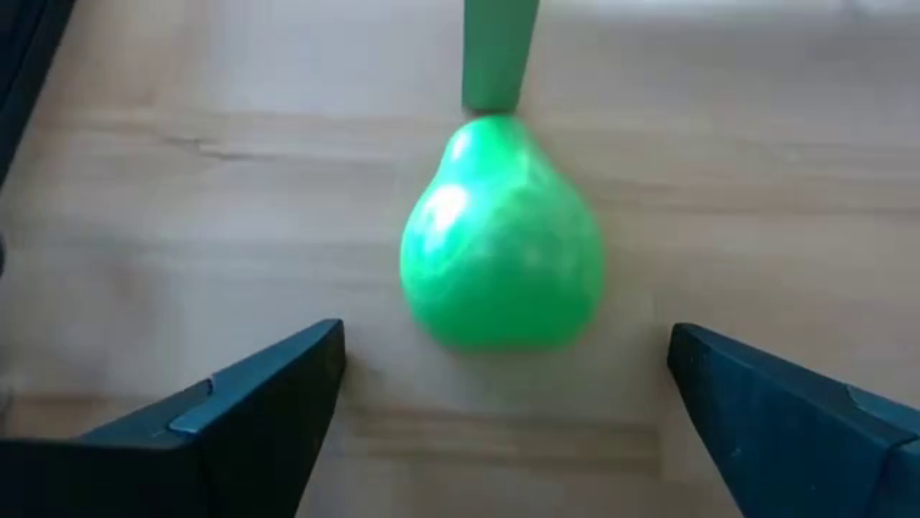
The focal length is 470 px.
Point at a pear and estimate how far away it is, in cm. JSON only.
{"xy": [502, 255], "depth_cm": 9.2}
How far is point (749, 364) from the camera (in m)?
0.079
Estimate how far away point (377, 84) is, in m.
0.129
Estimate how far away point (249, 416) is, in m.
0.068
